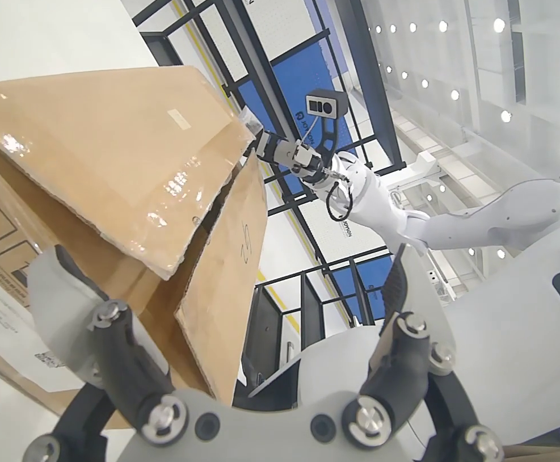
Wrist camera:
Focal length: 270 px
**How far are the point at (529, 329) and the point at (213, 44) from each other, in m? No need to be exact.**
3.2 m

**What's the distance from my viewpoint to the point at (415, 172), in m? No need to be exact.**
5.3 m

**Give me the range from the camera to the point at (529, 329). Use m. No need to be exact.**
0.3 m

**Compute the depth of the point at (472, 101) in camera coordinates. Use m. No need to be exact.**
4.7 m

